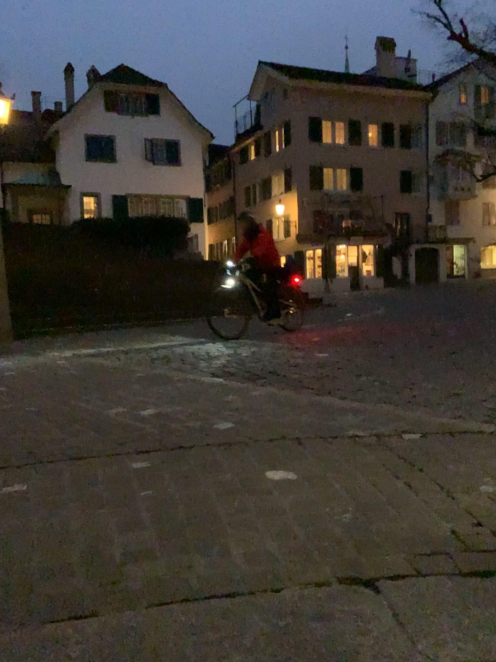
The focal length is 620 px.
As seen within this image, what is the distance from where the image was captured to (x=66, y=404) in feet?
12.5

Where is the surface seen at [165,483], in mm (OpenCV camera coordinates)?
(-286, 525, 2137)

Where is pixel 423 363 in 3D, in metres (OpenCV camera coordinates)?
(1.34, 0.25, 4.69)

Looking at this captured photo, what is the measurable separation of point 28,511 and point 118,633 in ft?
2.72

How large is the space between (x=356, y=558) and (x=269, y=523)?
0.31m

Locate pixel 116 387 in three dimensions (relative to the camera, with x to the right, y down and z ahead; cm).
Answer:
(-93, 40, 437)

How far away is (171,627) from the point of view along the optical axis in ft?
3.85

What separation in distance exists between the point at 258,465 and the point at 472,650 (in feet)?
4.28

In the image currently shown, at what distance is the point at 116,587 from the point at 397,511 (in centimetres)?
83

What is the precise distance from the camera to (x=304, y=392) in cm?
395

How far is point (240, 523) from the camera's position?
1.70 metres

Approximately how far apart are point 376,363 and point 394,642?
377 cm

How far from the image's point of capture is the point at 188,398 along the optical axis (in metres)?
3.89

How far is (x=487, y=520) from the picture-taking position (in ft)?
5.46

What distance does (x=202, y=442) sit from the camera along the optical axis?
2790 mm

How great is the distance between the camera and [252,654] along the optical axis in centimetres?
109

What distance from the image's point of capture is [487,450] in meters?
2.40

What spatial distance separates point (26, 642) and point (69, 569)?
30 centimetres
